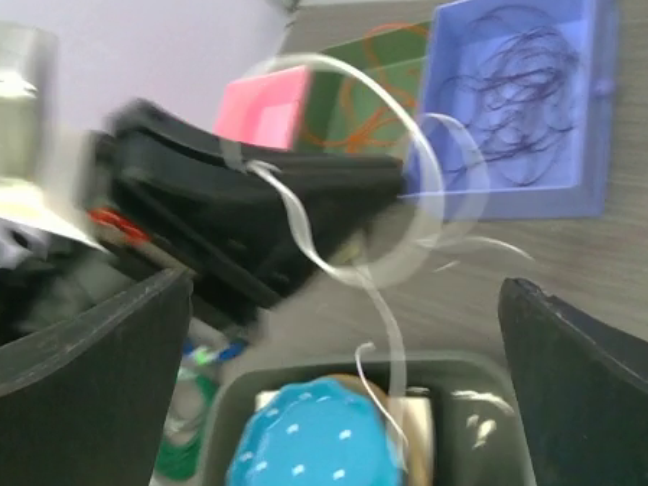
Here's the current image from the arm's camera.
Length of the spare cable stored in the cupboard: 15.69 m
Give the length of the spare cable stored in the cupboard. The spare cable is 15.69 m long.
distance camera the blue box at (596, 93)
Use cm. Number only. 47.6
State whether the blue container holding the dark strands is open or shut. Open
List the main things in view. Black gripper, white cord, blue container with dark strands, green container with orange strands, pink container, grey bin, blue dotted item
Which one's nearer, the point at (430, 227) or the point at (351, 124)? point at (430, 227)
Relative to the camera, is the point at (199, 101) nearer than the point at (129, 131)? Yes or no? No
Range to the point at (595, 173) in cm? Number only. 46.9
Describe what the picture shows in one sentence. A black robotic gripper holds a loop of white cord or strap above a bin containing a blue item with white dots, with pink, green and blue containers on the surface behind it.
